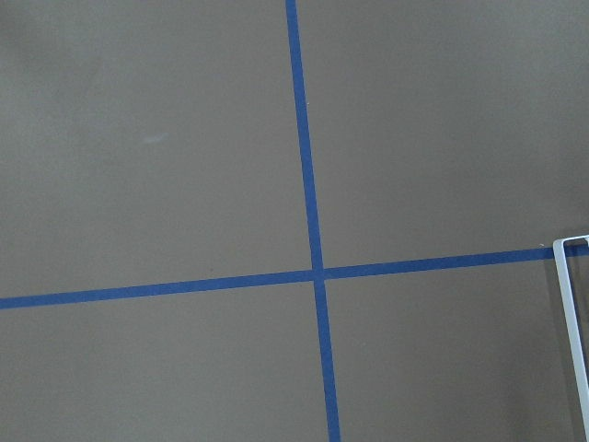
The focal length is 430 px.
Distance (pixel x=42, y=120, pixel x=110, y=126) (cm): 7.1
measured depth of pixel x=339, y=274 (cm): 38.6
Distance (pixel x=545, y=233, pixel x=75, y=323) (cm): 43.6
